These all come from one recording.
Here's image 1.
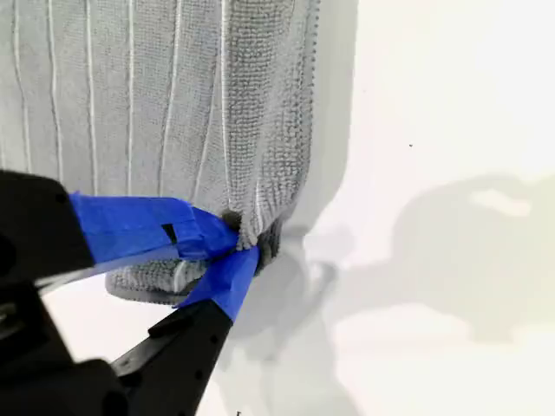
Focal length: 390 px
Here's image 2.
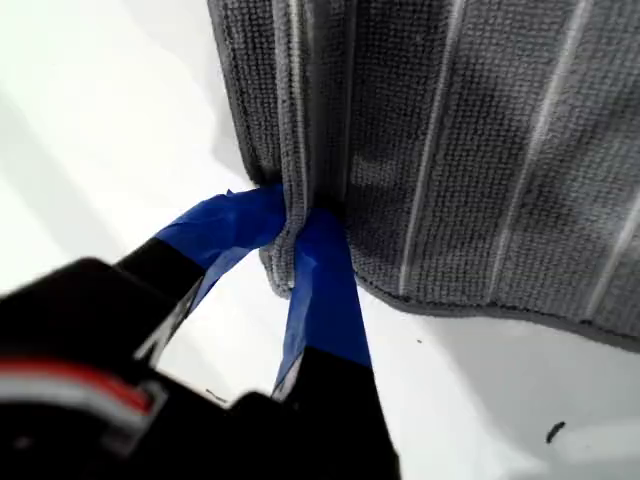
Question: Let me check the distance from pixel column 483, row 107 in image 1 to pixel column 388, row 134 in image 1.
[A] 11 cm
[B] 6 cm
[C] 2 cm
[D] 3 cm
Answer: [D]

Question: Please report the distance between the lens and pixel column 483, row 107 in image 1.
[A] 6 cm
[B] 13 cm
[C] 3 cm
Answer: [B]

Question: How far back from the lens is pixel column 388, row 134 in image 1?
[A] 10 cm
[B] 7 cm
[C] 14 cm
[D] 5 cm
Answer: [C]

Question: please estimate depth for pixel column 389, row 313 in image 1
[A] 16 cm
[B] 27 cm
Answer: [A]

